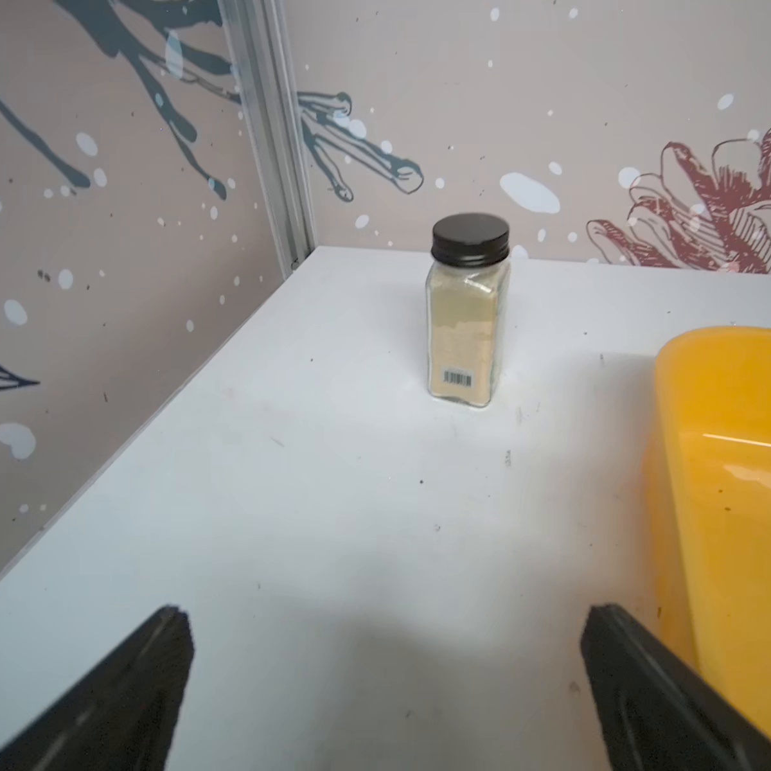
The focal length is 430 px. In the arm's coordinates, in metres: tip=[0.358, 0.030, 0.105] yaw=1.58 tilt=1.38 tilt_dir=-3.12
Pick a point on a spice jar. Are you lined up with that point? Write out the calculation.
Spice jar: at (469, 313)
Going straight down, the gripper lands at: (408, 757)
Error right in the picture ≈ 0.043 m
Error up in the picture ≈ 0.169 m
Picture right, in the arm's axes = (cos(yaw), sin(yaw)) = (cos(1.58), sin(1.58)) = (-0.009, 1.000)
Picture up, in the arm's axes = (-sin(yaw), cos(yaw)) = (-1.000, -0.009)
Move = error right × picture right + error up × picture up = 0.043 × (-0.009, 1.000) + 0.169 × (-1.000, -0.009) = (-0.169, 0.041) m
Target = tip + move = (0.358, 0.030) + (-0.169, 0.041) = (0.189, 0.071) m
Length of the move = √((-0.169)² + 0.041²) = 0.174 m
Lined up (within 0.02 m)? 0.174 ≥ 0.02, so no
